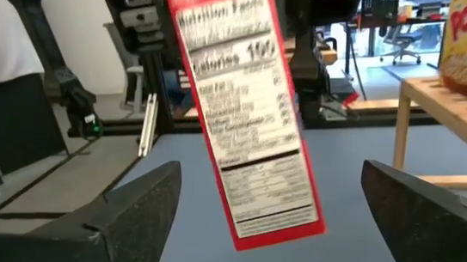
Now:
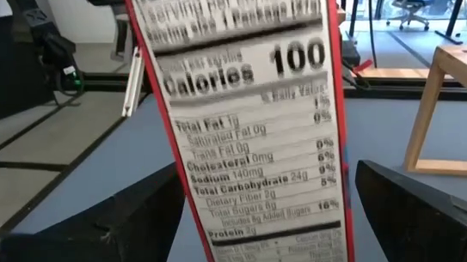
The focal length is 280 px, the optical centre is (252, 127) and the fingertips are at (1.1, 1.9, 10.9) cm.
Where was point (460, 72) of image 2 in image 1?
[419, 98]
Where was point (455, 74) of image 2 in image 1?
[417, 100]
